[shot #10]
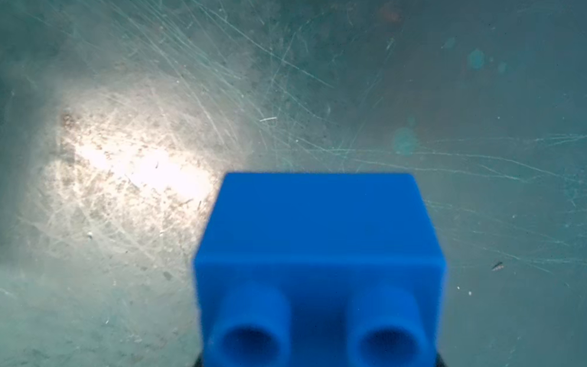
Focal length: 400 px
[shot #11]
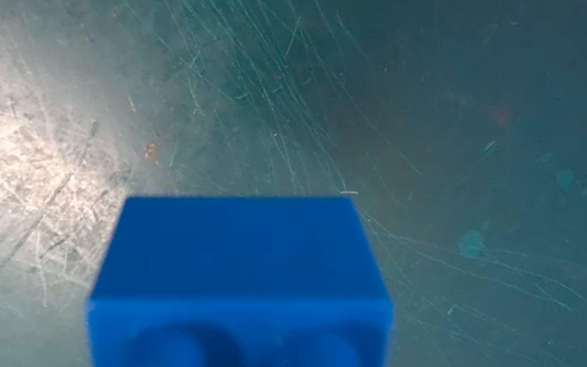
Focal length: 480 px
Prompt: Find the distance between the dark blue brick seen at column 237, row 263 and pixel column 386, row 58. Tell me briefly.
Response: Close to 12.6 cm.

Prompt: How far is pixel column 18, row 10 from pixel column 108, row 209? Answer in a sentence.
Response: The distance is about 7.2 cm.

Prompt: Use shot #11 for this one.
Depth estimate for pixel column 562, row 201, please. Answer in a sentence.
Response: Its depth is about 22.6 cm.

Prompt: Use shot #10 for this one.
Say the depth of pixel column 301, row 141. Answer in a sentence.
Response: It's about 17.3 cm away.

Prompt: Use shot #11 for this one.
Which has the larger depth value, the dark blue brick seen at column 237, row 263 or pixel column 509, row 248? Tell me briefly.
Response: Probably pixel column 509, row 248.

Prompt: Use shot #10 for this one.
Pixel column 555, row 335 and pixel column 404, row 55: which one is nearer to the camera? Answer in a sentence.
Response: I'd say pixel column 404, row 55.

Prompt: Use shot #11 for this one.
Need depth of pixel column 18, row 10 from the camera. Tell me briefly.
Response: Roughly 13.6 cm from the viewpoint.

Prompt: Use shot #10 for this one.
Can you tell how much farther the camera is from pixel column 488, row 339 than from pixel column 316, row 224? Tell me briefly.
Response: Looks like 16.8 cm.

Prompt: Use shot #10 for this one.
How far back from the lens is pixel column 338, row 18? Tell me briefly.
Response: About 15.2 cm.

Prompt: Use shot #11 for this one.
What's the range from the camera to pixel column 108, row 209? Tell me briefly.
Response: 17.2 cm, roughly.

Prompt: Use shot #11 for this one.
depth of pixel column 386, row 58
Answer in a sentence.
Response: Its depth is about 17.7 cm.

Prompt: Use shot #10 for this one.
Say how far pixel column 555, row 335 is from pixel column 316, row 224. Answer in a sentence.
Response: It's about 24.2 cm.

